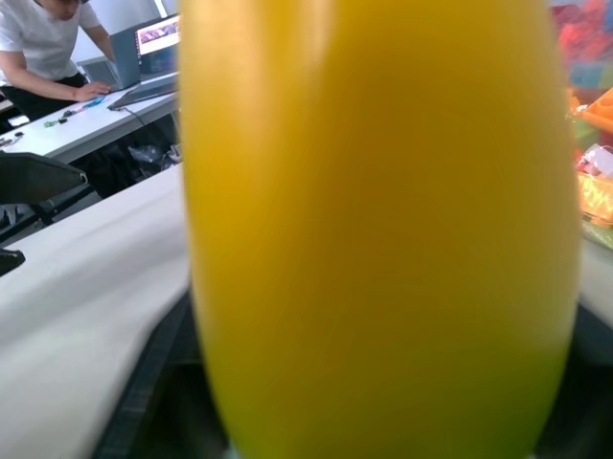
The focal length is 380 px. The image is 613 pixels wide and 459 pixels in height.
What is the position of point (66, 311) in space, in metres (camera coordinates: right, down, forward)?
(-0.193, 0.068, 0.307)

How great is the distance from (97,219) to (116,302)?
7.53 inches

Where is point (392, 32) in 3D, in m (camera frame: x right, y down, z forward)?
(0.011, -0.024, 0.047)

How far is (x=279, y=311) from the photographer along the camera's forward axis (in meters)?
0.053

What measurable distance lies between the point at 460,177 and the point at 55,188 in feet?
0.731

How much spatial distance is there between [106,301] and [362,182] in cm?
30.8

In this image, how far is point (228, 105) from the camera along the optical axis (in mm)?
53

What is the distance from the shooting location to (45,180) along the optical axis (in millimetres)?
202

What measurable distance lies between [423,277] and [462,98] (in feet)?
0.081

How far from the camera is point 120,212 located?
0.442 metres

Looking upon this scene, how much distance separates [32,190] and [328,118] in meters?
0.212

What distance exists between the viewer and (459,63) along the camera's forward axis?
0.049 meters

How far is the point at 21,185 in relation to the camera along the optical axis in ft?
0.647

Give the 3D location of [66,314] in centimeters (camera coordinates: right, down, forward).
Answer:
(-19.1, 6.9, 30.4)

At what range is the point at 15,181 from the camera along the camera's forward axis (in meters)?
0.195

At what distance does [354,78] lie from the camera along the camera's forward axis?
4.7 cm

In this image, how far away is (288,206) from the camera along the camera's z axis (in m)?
0.050

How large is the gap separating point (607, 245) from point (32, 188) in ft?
0.999
